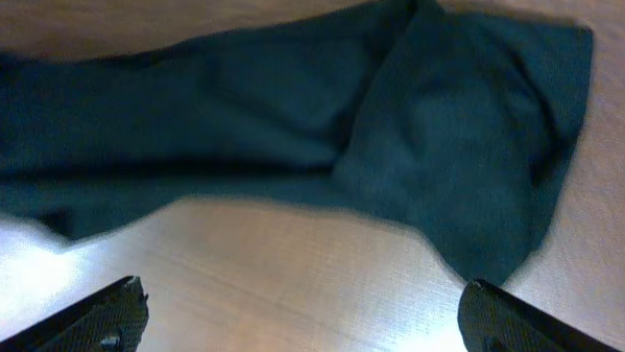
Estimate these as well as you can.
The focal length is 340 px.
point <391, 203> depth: 20.7 centimetres
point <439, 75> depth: 18.9 centimetres
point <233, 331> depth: 24.2 centimetres
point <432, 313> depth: 21.5 centimetres
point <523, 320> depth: 7.1 centimetres
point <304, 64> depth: 21.2 centimetres
